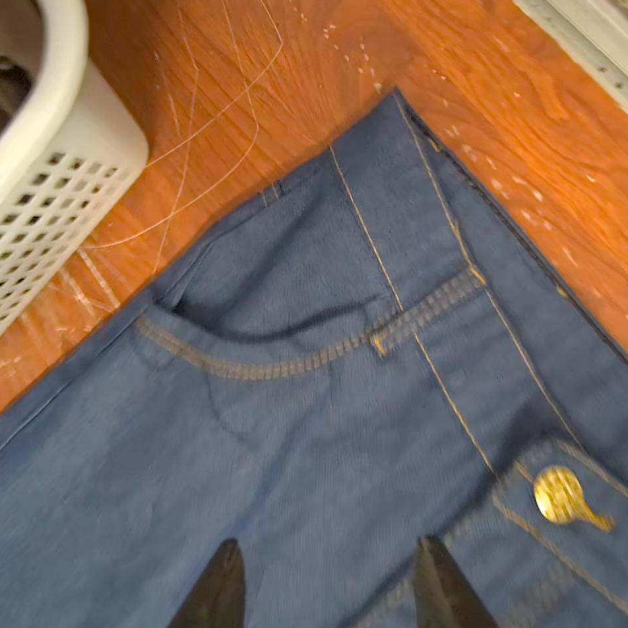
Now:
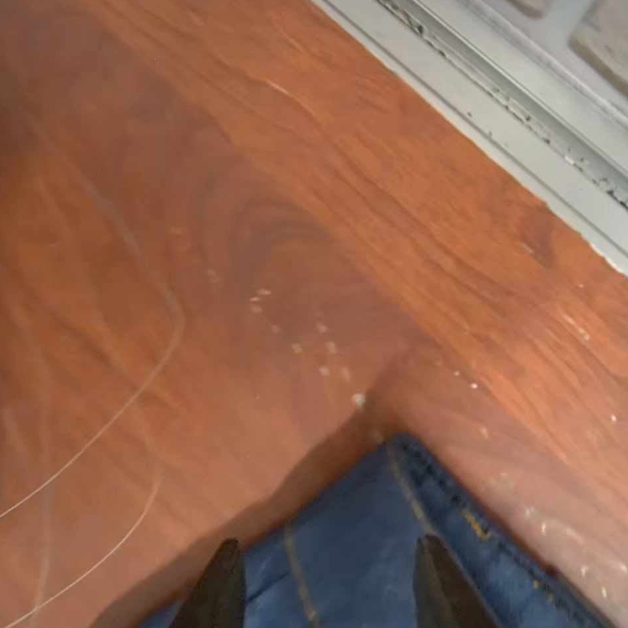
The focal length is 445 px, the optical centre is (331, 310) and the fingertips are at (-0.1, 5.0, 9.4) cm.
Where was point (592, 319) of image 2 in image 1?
[510, 40]
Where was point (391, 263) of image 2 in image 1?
[404, 10]
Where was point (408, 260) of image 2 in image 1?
[414, 8]
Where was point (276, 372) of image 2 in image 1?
[333, 71]
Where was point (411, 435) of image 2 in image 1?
[406, 101]
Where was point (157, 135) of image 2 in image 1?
out of view
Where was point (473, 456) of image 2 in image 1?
[438, 117]
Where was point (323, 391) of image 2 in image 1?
[358, 81]
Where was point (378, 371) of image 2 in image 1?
[391, 70]
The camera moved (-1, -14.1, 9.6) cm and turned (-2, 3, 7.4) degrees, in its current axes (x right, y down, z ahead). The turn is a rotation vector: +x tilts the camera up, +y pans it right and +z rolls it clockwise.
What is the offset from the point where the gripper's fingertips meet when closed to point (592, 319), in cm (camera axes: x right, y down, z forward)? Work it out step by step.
In image 1: (510, 40)
Lens distortion: small, but non-square pixels can throw off triangulation
Estimated depth ≈ 11.8 cm
Right of the camera = (x − centre x) × depth ÷ focal length = (592 − 331) × 11.8 ÷ 445 = 6.9 cm
Down from the camera = (y − centre y) × depth ÷ focal length = (319 − 310) × 11.8 ÷ 445 = 0.2 cm
From the fingertips = (right, down, depth) − fingertips = (6.9, 0.2, 11.8) − (-0.1, 5.0, 9.4) = (7.0, -4.8, 2.4) cm
Would closing now pinch that exact spot? no
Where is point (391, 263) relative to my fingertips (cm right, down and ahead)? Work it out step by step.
In image 1: (404, 10)
Lens distortion: small, but non-square pixels can throw off triangulation
Estimated depth ≈ 12.7 cm
Right of the camera = (x − centre x) × depth ÷ focal length = (391 − 331) × 12.7 ÷ 445 = 1.7 cm
Down from the camera = (y − centre y) × depth ÷ focal length = (263 − 310) × 12.7 ÷ 445 = -1.3 cm
From the fingertips = (right, down, depth) − fingertips = (1.7, -1.3, 12.7) − (-0.1, 5.0, 9.4) = (1.8, -6.3, 3.3) cm
Would closing now pinch that exact spot? no
